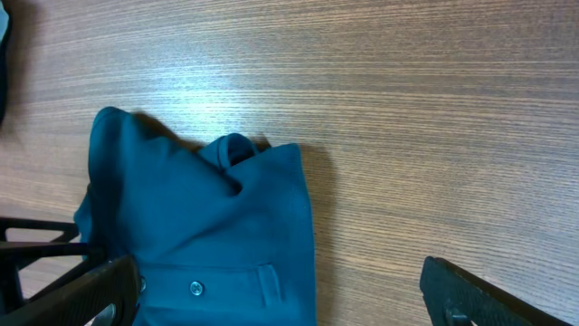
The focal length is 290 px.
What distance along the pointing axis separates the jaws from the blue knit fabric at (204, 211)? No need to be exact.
About 125 mm
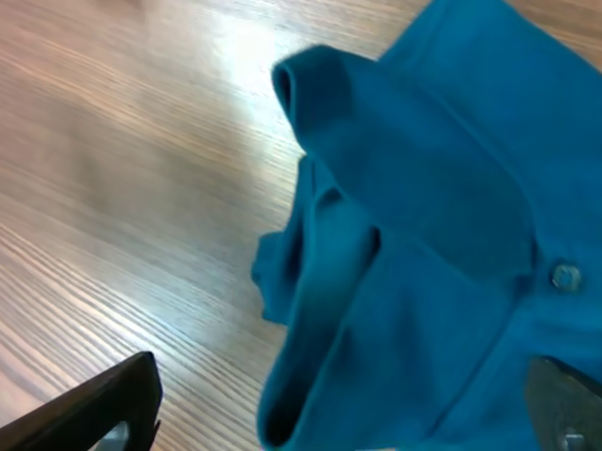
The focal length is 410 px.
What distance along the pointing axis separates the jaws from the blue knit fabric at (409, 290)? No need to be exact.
About 83 mm
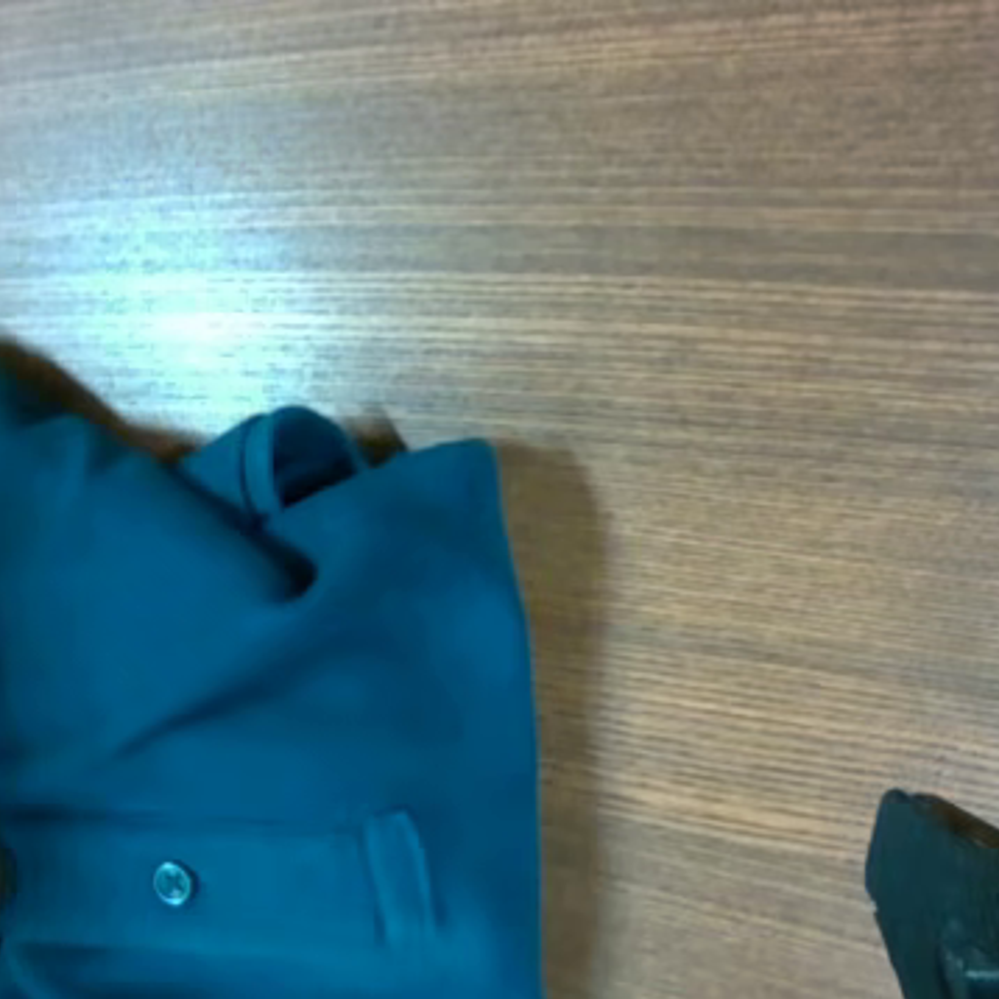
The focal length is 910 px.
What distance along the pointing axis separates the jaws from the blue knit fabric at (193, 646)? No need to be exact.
About 126 mm
